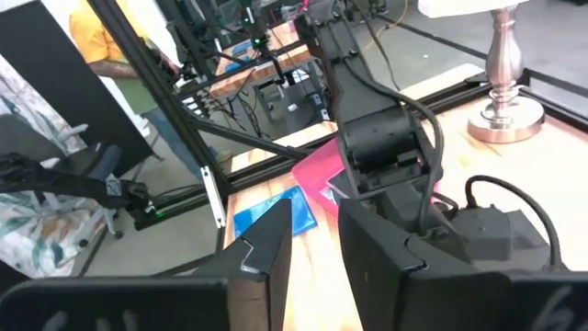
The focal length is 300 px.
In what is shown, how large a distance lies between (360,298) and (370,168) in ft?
0.672

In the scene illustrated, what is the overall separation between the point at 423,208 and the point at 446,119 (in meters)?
0.564

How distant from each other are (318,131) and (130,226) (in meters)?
2.312

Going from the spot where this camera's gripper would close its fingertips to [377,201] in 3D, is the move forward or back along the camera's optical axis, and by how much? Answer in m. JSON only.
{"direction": "forward", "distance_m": 0.162}

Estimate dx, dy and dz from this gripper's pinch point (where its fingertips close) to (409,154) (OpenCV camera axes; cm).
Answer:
(9.5, -2.6, 16.1)

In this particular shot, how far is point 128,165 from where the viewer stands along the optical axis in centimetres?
316.7

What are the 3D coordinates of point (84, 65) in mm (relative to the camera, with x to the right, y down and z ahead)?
(-1956, -915, 2777)

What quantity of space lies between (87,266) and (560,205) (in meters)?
2.853

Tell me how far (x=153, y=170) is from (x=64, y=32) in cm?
148.6

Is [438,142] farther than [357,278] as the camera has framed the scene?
Yes

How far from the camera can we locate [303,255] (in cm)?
55.2

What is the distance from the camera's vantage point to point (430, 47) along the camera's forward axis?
3014 mm

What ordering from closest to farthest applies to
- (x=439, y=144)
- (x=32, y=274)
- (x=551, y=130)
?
(x=439, y=144)
(x=551, y=130)
(x=32, y=274)

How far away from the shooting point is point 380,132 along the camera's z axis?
269 mm

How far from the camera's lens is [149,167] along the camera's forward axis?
3.356 meters

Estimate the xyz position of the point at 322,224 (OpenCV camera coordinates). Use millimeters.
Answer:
(60, 122, 594)

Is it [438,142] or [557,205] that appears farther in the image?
[557,205]

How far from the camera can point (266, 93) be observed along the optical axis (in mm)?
3098

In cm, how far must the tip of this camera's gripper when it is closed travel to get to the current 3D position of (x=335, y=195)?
53.0

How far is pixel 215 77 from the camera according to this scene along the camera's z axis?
1.799 metres

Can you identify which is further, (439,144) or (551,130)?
(551,130)

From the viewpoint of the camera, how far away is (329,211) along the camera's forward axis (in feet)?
1.988

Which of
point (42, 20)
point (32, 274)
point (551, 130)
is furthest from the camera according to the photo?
point (42, 20)

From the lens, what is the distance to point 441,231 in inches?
8.65

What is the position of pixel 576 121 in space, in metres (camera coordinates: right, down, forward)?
(0.521, -0.076, 0.543)

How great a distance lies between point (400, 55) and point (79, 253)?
356.3 cm

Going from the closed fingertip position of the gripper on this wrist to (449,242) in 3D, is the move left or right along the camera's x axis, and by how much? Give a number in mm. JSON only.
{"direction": "right", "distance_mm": 106}
